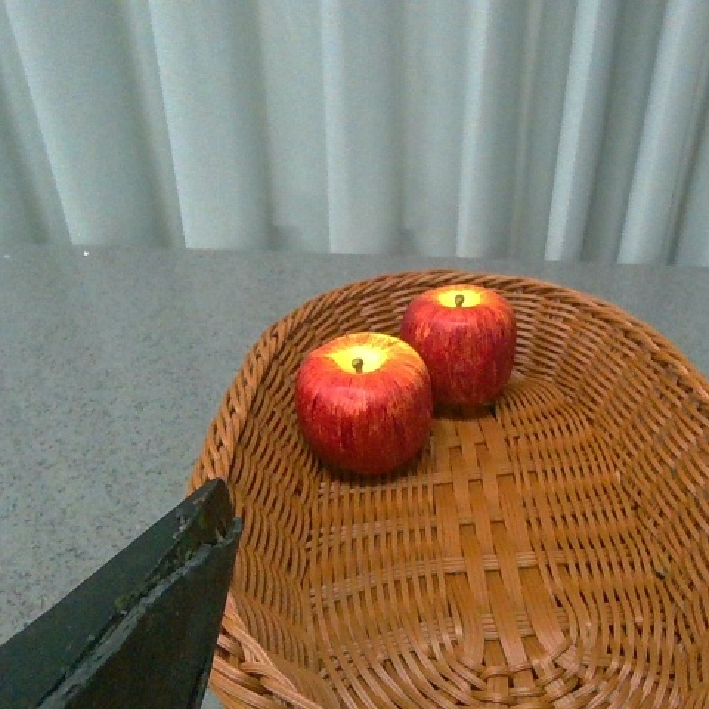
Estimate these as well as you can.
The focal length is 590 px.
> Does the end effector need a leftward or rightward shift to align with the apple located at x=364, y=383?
Looks like left.
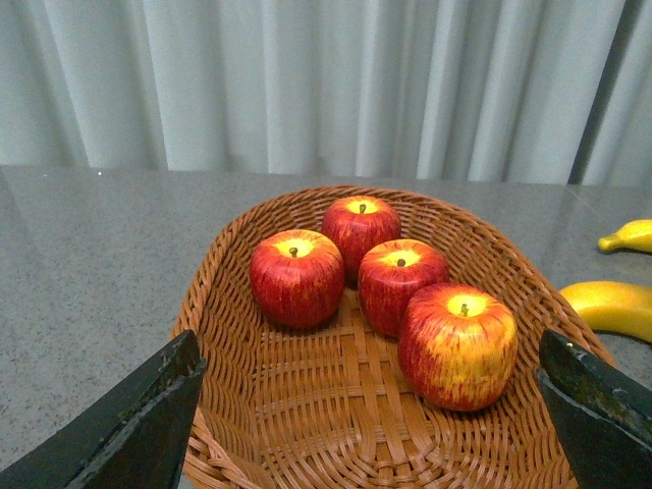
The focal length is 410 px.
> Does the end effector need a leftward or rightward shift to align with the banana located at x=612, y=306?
Looks like right.
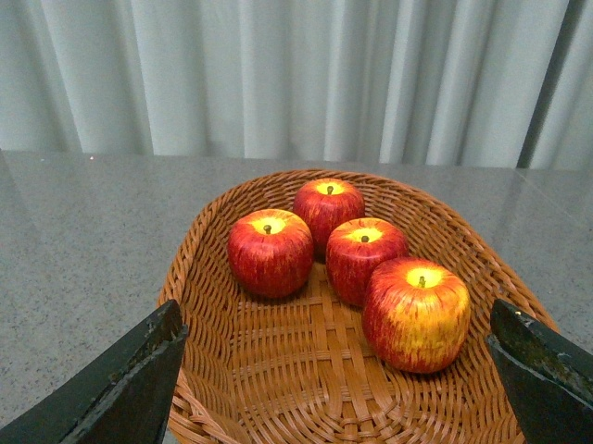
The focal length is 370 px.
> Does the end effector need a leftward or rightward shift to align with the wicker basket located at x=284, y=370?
Looks like left.
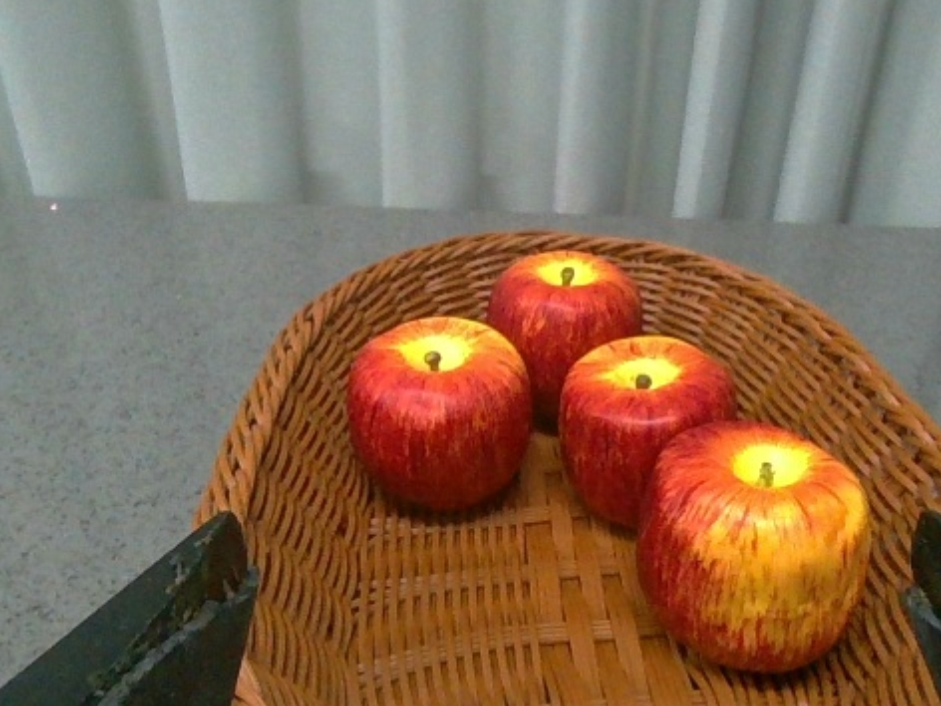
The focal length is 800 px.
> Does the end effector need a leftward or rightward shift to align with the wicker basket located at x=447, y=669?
Looks like left.
